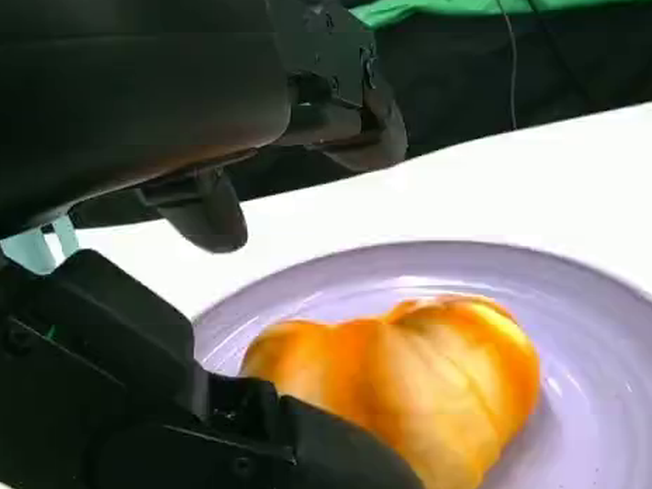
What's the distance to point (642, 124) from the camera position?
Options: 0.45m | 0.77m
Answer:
0.45m
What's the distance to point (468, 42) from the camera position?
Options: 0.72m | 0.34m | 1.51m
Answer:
0.72m
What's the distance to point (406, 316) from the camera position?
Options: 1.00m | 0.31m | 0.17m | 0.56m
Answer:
0.17m
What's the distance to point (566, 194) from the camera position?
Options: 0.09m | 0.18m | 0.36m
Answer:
0.36m
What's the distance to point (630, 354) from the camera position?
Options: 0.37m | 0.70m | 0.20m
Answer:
0.20m
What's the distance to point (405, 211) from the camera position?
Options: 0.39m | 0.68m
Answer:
0.39m
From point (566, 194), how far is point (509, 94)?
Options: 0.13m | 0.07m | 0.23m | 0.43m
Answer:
0.43m
